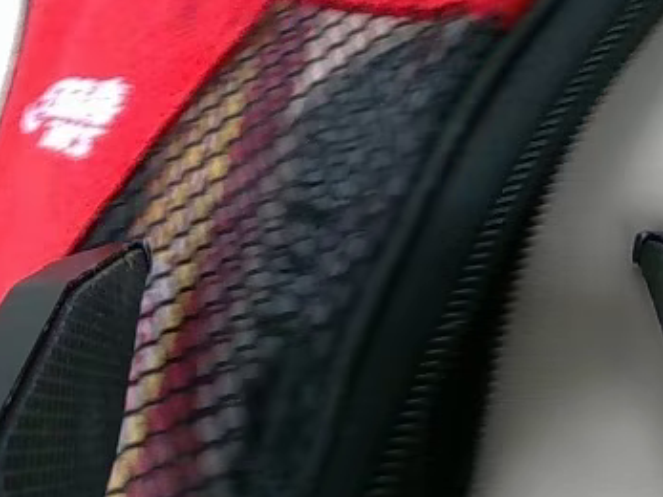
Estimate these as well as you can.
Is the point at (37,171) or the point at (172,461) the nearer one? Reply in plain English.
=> That would be the point at (172,461).
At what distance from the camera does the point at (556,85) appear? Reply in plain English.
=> The camera is 97 millimeters from the point at (556,85).
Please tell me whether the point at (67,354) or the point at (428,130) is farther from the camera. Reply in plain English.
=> The point at (428,130).
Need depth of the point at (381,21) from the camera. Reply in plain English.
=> It's about 112 millimeters away.
